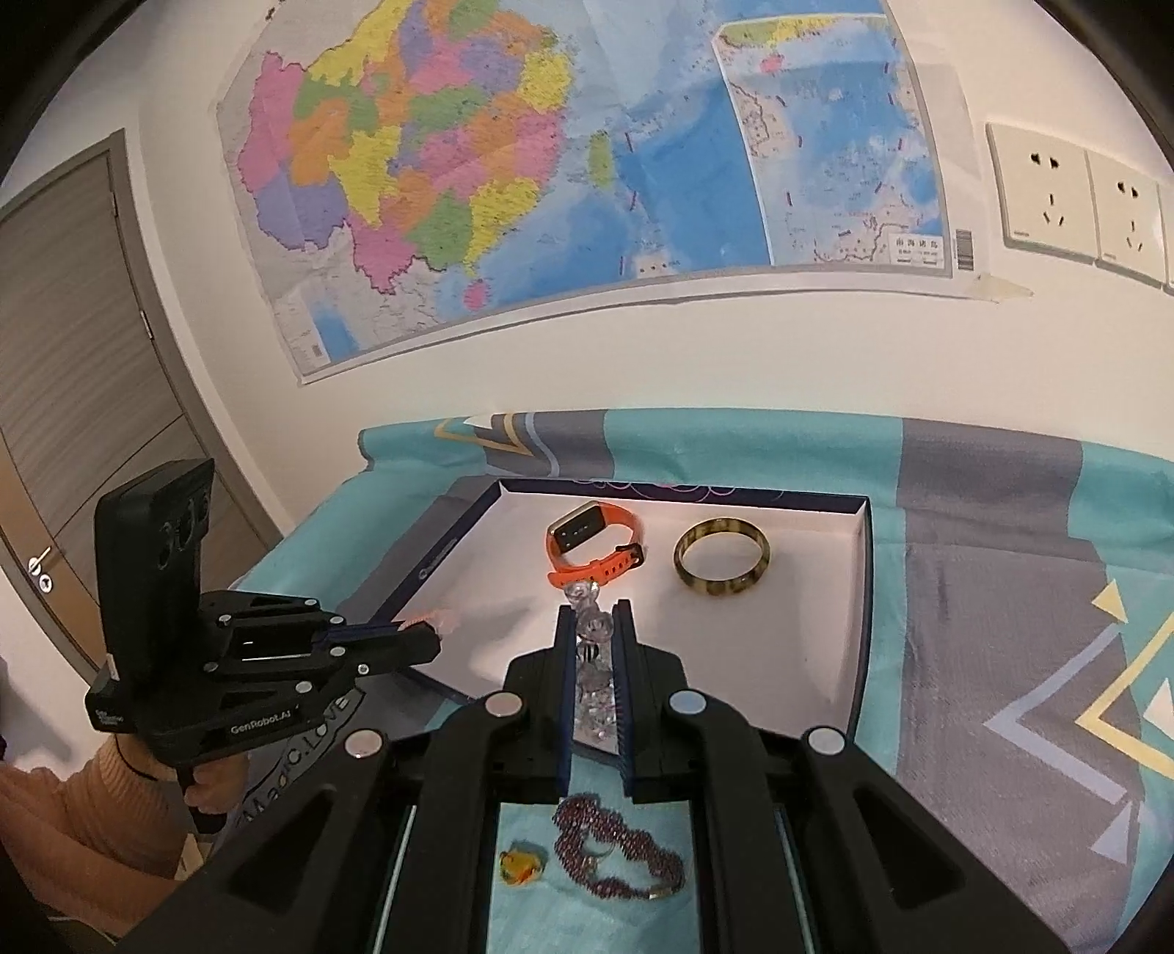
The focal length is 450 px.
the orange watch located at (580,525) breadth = 67 millimeters
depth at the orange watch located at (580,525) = 326 millimeters
